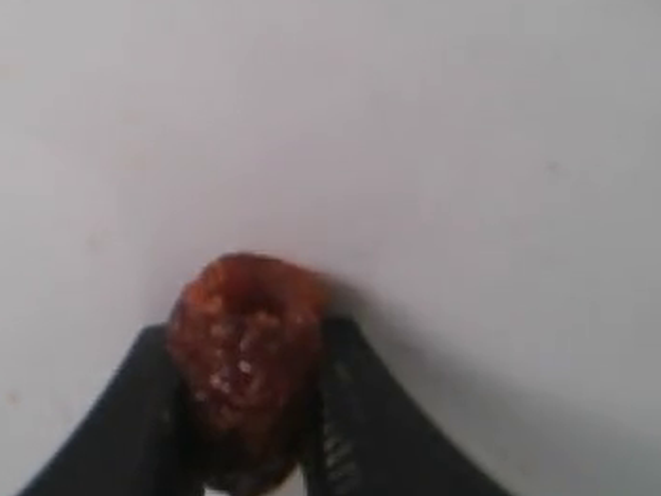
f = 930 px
front-most of the spot at pixel (533, 379), the spot at pixel (178, 328) = The spot at pixel (178, 328).
the tray floor at (199, 16) distance from lens = 10.2cm.
the spot at pixel (644, 97) → the tray floor at (199, 16) length = 5.2cm.
the spot at pixel (457, 254) camera distance = 12.1cm.
the spot at pixel (510, 31) distance from viewpoint = 10.5cm.
